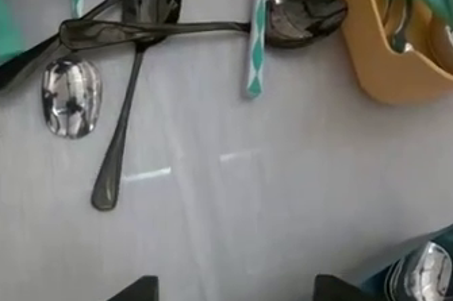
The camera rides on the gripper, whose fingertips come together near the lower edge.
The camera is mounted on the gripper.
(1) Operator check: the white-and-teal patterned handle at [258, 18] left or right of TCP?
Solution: right
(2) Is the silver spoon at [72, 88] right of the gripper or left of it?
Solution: left
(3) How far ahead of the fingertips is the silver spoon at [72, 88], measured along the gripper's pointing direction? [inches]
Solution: 8 in
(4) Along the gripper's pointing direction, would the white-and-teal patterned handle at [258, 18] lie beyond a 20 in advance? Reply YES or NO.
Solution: NO
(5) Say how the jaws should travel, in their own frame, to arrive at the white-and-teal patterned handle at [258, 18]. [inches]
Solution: right: 1 in, up: 3 in, forward: 10 in
